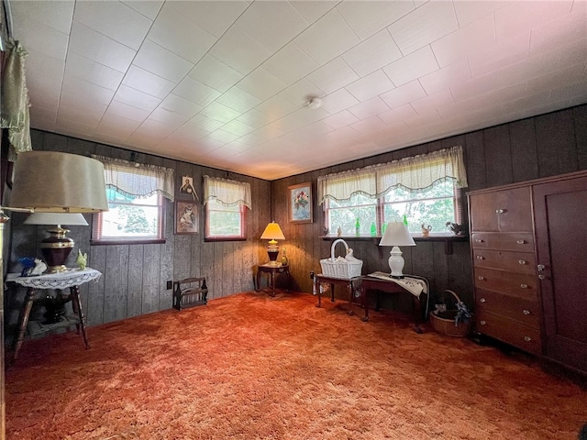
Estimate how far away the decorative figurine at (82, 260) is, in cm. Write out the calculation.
Opposite edges: (80, 249), (79, 269)
Real size ≈ 20.8 cm
Size in the image = sqrt((80 - 79)^2 + (269 - 249)^2) = 20 px
Focal length ≈ 250 px
Depth = focal length * real size / size in the image = 250 * 20.8 / 20 = 260.0 cm
